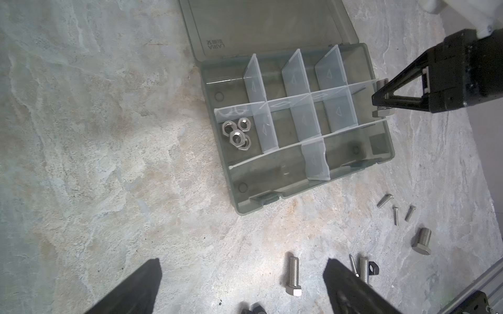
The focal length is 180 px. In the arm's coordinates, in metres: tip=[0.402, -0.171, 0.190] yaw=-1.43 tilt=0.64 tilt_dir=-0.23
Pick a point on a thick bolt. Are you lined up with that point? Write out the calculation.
Thick bolt: at (294, 290)
Spot straight below the gripper: (209, 217)
Error right in the picture: about 0.130 m
Error up in the picture: about -0.106 m
Picture right, in the arm's axes = (cos(yaw), sin(yaw)) = (cos(-1.43), sin(-1.43)) = (0.140, -0.990)
Picture up, in the arm's axes = (-sin(yaw), cos(yaw)) = (0.990, 0.140)
Move = error right * picture right + error up * picture up = 0.130 * (0.140, -0.990) + (-0.106) * (0.990, 0.140) = (-0.087, -0.144) m
Goal = tip + move = (0.402, -0.171) + (-0.087, -0.144) = (0.315, -0.315) m
Length of the move = sqrt((-0.087)^2 + (-0.144)^2) = 0.168 m
Lined up (within 0.02 m)? 0.168 >= 0.02, so no
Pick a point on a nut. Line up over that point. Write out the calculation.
Nut: at (229, 125)
Spot straight below the gripper: (209, 217)
Error right in the picture: about 0.027 m
Error up in the picture: about 0.133 m
Picture right, in the arm's axes = (cos(yaw), sin(yaw)) = (cos(-1.43), sin(-1.43)) = (0.140, -0.990)
Picture up, in the arm's axes = (-sin(yaw), cos(yaw)) = (0.990, 0.140)
Move = error right * picture right + error up * picture up = 0.027 * (0.140, -0.990) + 0.133 * (0.990, 0.140) = (0.135, -0.008) m
Goal = tip + move = (0.402, -0.171) + (0.135, -0.008) = (0.537, -0.179) m
Length of the move = sqrt(0.135^2 + (-0.008)^2) = 0.135 m
Lined up before moving (within 0.02 m)? 0.135 >= 0.02, so no
